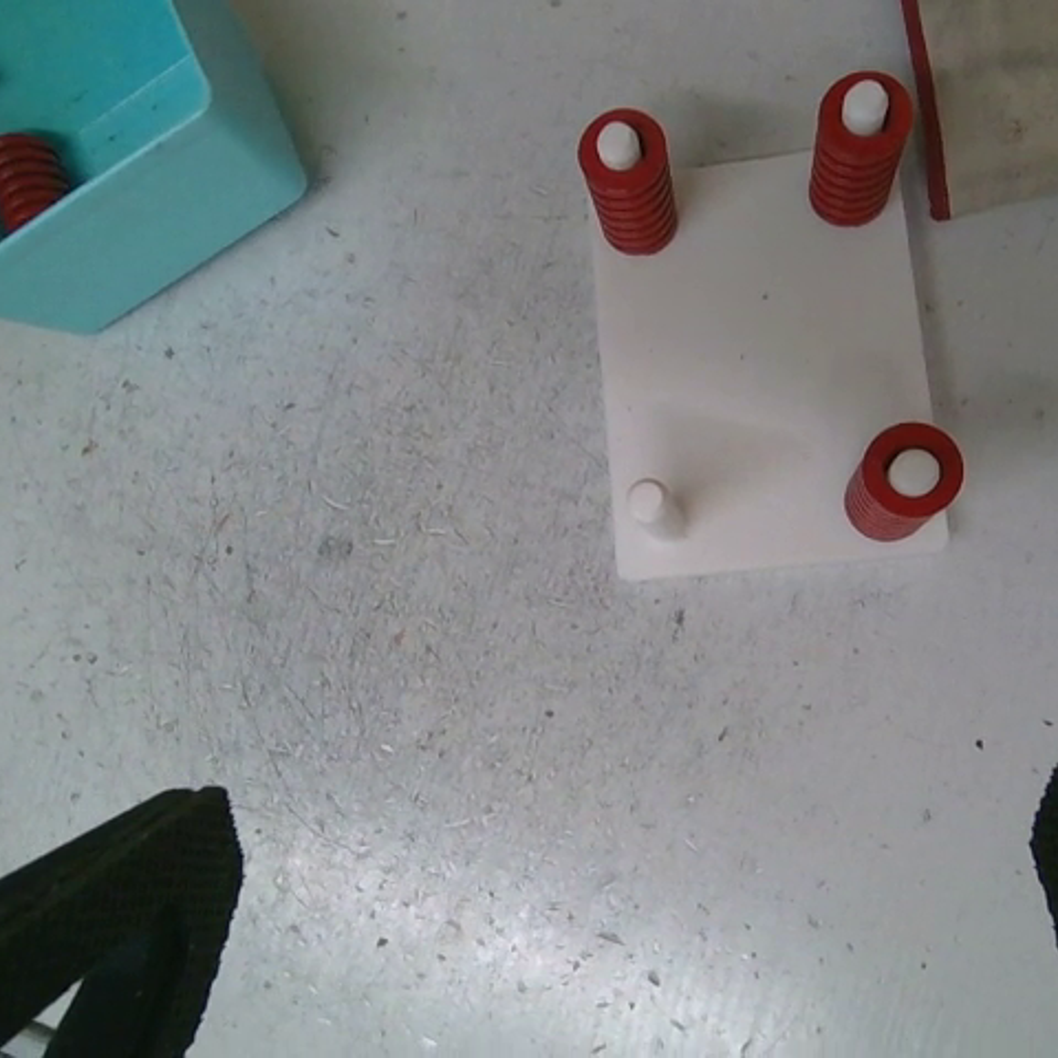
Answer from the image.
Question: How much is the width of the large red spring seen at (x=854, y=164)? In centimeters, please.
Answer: 2.8 centimeters

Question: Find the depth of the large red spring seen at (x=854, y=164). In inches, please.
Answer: 11.1 inches

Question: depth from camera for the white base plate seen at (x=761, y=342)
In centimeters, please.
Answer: 32.4 centimeters

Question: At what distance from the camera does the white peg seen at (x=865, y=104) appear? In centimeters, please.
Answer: 26.9 centimeters

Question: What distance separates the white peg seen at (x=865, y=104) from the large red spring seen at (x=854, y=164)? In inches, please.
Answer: 0.7 inches

